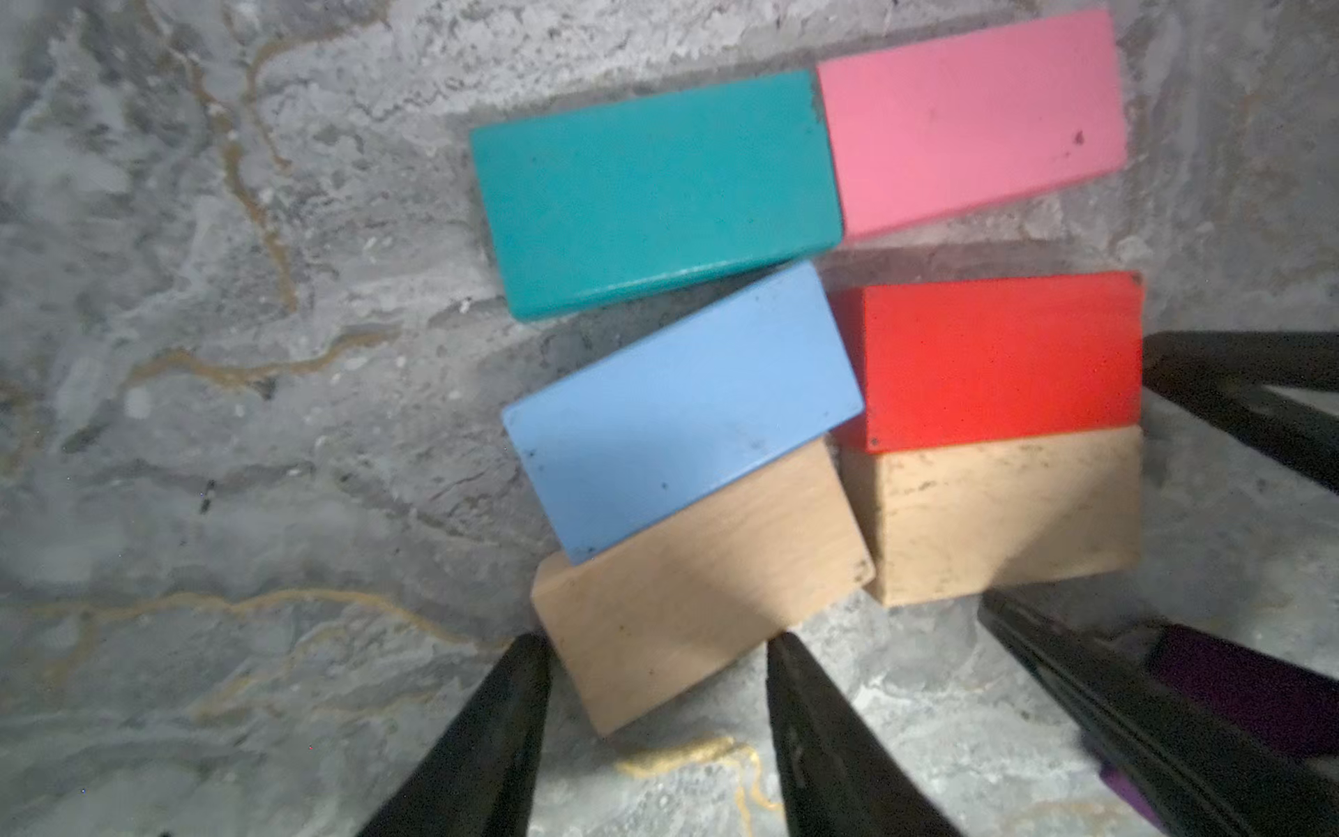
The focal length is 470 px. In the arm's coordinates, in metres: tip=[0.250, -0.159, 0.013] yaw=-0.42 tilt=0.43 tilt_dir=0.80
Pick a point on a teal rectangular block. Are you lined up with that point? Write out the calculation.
Teal rectangular block: at (655, 191)
Spot straight below the gripper: (660, 660)
Offset right in the image ~ -0.002 m
Offset up in the image ~ 0.083 m
Image right, in the arm's axes = (cos(yaw), sin(yaw)) = (cos(-0.42), sin(-0.42)) = (0.913, -0.408)
Image up, in the arm's axes = (-sin(yaw), cos(yaw)) = (0.408, 0.913)
Move = offset right * image right + offset up * image up = -0.002 * (0.913, -0.408) + 0.083 * (0.408, 0.913) = (0.032, 0.077) m
New position = tip + move = (0.250, -0.159) + (0.032, 0.077) = (0.282, -0.082) m
Distance to move = sqrt(0.032**2 + 0.077**2) = 0.083 m
Lined up (within 0.02 m)? 0.083 >= 0.02, so no
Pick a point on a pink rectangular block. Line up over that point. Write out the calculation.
Pink rectangular block: at (970, 123)
Spot straight below the gripper: (660, 660)
Offset right in the image ~ 0.055 m
Offset up in the image ~ 0.097 m
Image right, in the arm's axes = (cos(yaw), sin(yaw)) = (cos(-0.42), sin(-0.42)) = (0.913, -0.408)
Image up, in the arm's axes = (-sin(yaw), cos(yaw)) = (0.408, 0.913)
Move = offset right * image right + offset up * image up = 0.055 * (0.913, -0.408) + 0.097 * (0.408, 0.913) = (0.090, 0.066) m
New position = tip + move = (0.250, -0.159) + (0.090, 0.066) = (0.340, -0.093) m
Distance to move = sqrt(0.090**2 + 0.066**2) = 0.112 m
Lined up to begin with (within 0.02 m)? 0.112 >= 0.02, so no
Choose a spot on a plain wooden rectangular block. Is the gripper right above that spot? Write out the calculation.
Plain wooden rectangular block: at (699, 587)
Spot straight below the gripper: (660, 660)
Offset right in the image ~ 0.006 m
Offset up in the image ~ 0.018 m
Image right, in the arm's axes = (cos(yaw), sin(yaw)) = (cos(-0.42), sin(-0.42)) = (0.913, -0.408)
Image up, in the arm's axes = (-sin(yaw), cos(yaw)) = (0.408, 0.913)
Move = offset right * image right + offset up * image up = 0.006 * (0.913, -0.408) + 0.018 * (0.408, 0.913) = (0.013, 0.014) m
New position = tip + move = (0.250, -0.159) + (0.013, 0.014) = (0.263, -0.145) m
Distance to move = sqrt(0.013**2 + 0.014**2) = 0.019 m
Lined up (within 0.02 m)? 0.019 < 0.02, so yes
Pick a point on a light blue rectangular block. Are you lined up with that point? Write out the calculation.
Light blue rectangular block: at (683, 413)
Spot straight below the gripper: (660, 660)
Offset right in the image ~ 0.003 m
Offset up in the image ~ 0.049 m
Image right, in the arm's axes = (cos(yaw), sin(yaw)) = (cos(-0.42), sin(-0.42)) = (0.913, -0.408)
Image up, in the arm's axes = (-sin(yaw), cos(yaw)) = (0.408, 0.913)
Move = offset right * image right + offset up * image up = 0.003 * (0.913, -0.408) + 0.049 * (0.408, 0.913) = (0.023, 0.044) m
New position = tip + move = (0.250, -0.159) + (0.023, 0.044) = (0.273, -0.115) m
Distance to move = sqrt(0.023**2 + 0.044**2) = 0.050 m
Lined up (within 0.02 m)? 0.050 >= 0.02, so no
